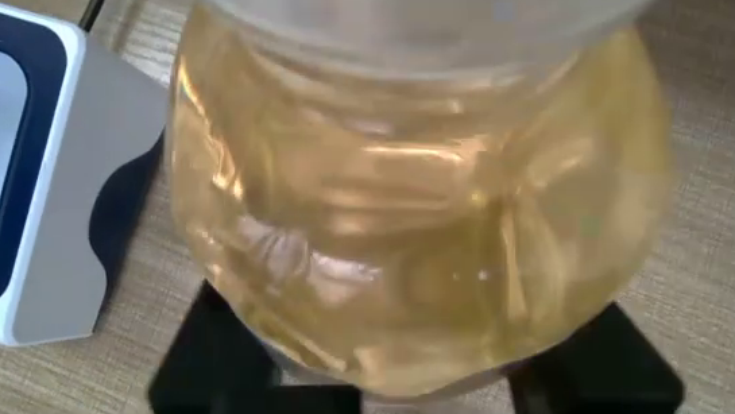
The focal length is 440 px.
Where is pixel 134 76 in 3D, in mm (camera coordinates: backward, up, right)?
(-153, 47, -84)

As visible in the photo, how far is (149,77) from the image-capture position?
0.540 ft

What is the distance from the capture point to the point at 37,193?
130mm

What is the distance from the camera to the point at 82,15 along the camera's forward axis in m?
0.17

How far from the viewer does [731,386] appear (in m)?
0.16

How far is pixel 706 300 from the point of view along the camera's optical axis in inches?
6.47

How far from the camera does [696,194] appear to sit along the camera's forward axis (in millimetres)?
170

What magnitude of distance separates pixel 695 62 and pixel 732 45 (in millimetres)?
17

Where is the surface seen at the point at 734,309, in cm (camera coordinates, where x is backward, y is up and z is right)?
(-16.4, -3.6, 13.0)

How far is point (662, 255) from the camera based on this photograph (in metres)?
0.17

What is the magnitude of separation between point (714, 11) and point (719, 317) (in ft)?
0.39

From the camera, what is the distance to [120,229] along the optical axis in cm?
17.2

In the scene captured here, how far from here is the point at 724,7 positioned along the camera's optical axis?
18.2 cm

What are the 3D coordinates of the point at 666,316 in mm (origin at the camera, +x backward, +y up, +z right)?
(-163, -39, 106)
